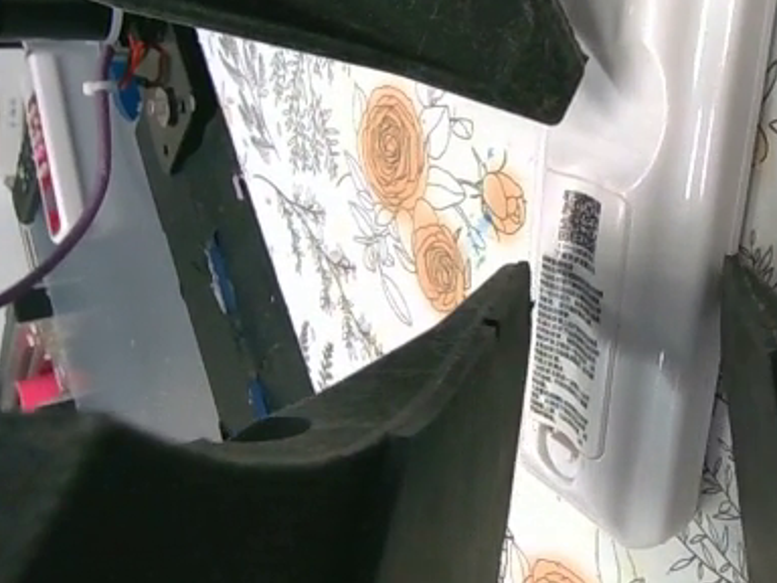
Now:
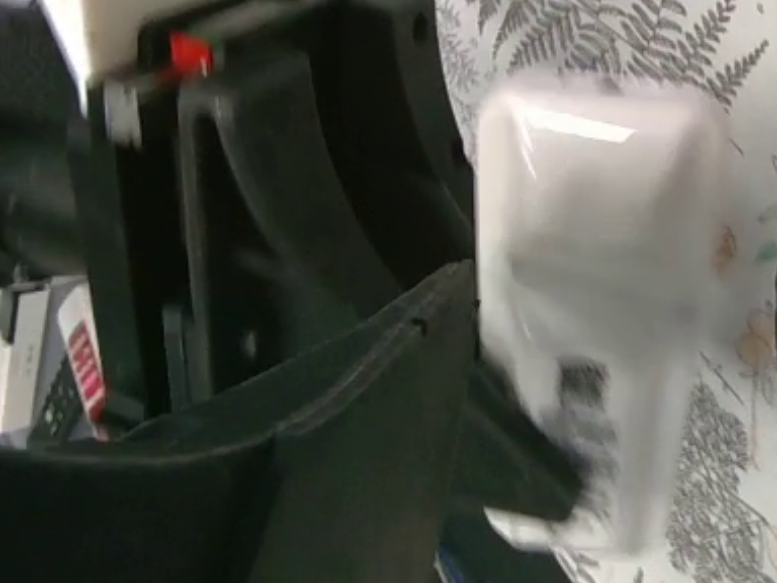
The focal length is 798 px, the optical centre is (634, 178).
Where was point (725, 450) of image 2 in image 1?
hidden
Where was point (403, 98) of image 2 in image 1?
moved
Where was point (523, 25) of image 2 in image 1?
out of view
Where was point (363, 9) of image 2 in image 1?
moved
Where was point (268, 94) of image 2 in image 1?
out of view
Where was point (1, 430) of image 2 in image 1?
out of view
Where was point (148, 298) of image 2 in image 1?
out of view
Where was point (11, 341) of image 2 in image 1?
out of view
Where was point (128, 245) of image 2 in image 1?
out of view
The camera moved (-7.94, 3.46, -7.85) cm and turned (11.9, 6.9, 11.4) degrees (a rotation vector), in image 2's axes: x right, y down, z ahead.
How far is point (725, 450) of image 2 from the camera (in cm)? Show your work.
Same point in image 1: hidden, so can't triangulate
Estimated depth ≈ 27.9 cm
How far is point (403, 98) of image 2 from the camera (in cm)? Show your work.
Same point in image 1: it moved, so can't triangulate
Estimated depth ≈ 17.8 cm
